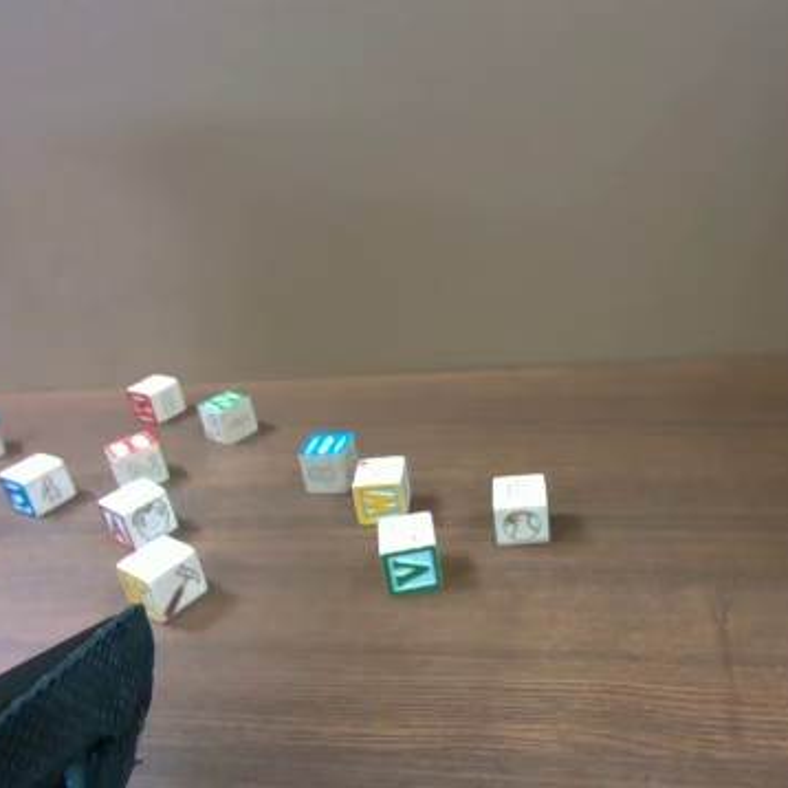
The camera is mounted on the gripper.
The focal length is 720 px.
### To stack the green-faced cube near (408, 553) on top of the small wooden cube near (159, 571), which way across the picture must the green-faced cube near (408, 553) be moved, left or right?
Left.

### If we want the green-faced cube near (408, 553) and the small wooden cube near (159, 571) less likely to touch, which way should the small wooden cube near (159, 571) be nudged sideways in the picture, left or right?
Left.

